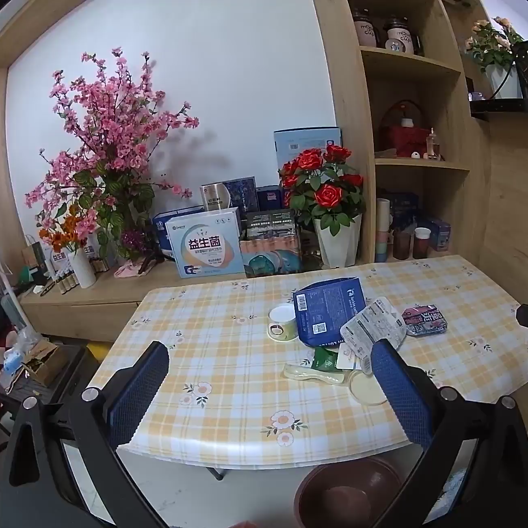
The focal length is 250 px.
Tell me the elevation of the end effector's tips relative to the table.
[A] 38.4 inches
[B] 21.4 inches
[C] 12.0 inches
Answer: C
